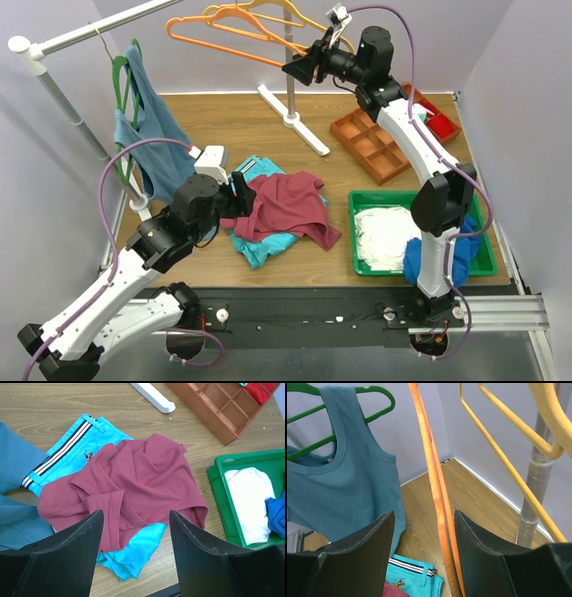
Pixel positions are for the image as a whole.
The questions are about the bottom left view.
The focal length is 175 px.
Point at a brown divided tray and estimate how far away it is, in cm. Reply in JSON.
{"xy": [209, 414], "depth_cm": 48.7}
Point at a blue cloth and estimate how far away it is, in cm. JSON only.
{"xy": [276, 517], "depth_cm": 46.1}
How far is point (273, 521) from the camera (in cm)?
46.0
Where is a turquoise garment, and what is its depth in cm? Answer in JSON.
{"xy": [72, 441], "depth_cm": 35.2}
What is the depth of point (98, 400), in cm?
43.4
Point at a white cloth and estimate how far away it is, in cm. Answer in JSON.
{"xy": [251, 498], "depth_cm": 48.2}
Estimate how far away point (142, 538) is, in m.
0.352
